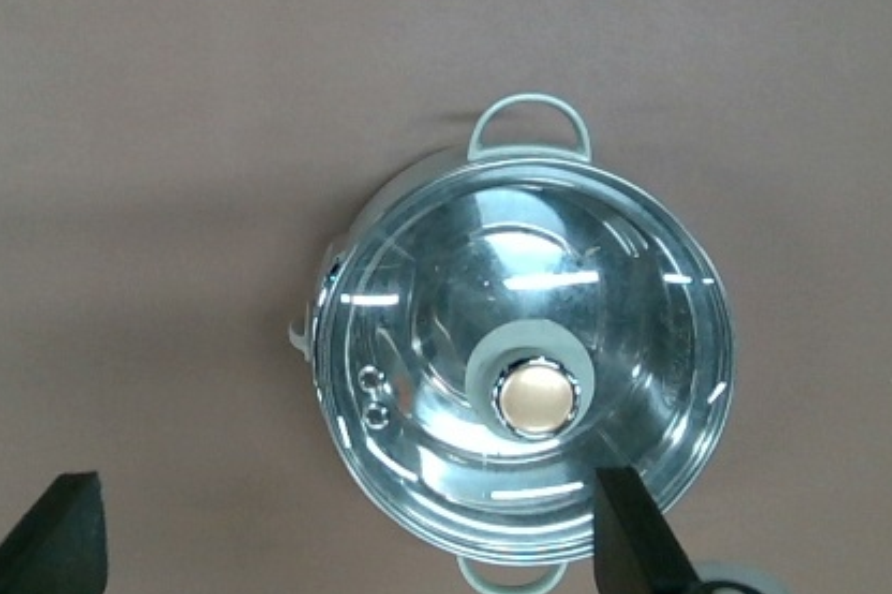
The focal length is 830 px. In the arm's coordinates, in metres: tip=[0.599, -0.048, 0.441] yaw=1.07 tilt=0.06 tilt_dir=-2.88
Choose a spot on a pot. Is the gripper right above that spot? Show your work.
Pot: pixel (515, 329)
Spot straight below the gripper: (403, 244)
Offset right in the image ≈ 0.061 m
Offset up in the image ≈ -0.041 m
Image right, in the arm's axes = (cos(yaw), sin(yaw)) = (cos(1.07), sin(1.07)) = (0.480, 0.877)
Image up, in the arm's axes = (-sin(yaw), cos(yaw)) = (-0.877, 0.480)
Move = offset right × image right + offset up × image up = 0.061 × (0.480, 0.877) + (-0.041) × (-0.877, 0.480) = (0.065, 0.034) m
Goal = tip + move = (0.599, -0.048) + (0.065, 0.034) = (0.664, -0.014) m
Distance to move = √(0.065² + 0.034²) = 0.073 m
Lined up (within 0.02 m)? 0.073 ≥ 0.02, so no
